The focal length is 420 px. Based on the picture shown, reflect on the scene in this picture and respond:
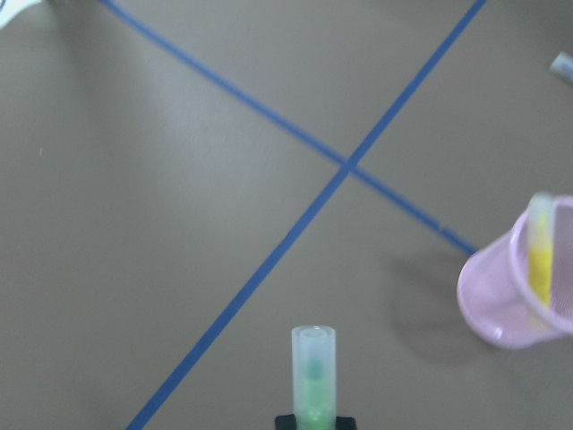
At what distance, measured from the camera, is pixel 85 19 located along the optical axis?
549mm

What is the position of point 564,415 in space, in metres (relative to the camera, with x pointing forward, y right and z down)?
(0.341, 0.230, 0.164)

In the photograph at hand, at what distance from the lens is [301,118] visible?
1.589 ft

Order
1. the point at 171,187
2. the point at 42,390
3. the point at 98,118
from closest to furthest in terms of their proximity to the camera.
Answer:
the point at 42,390, the point at 171,187, the point at 98,118

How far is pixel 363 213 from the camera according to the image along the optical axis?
0.43m

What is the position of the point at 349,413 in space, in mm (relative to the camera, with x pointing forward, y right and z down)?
(341, 52, 161)

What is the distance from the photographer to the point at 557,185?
17.56 inches

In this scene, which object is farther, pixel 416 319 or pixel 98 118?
pixel 98 118

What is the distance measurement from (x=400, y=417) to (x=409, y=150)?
27.3 cm

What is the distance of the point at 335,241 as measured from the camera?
0.41 meters

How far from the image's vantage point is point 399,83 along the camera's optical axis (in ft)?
1.68

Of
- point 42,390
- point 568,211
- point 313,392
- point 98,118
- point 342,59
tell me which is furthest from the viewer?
point 342,59

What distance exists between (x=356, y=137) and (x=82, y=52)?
1.182 ft

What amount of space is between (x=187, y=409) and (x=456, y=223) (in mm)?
307

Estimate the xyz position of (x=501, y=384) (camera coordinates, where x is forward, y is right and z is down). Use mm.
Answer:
(351, 182, 142)

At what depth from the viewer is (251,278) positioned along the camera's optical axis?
394 mm

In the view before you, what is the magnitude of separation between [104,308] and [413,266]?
29.2 centimetres

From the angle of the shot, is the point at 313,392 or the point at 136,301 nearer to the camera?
the point at 313,392

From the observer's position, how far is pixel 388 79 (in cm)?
51.4

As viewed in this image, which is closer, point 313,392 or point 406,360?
point 313,392

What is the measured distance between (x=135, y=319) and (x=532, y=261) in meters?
0.32

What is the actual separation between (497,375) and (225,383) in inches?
9.14

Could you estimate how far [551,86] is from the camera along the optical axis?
1.679 ft
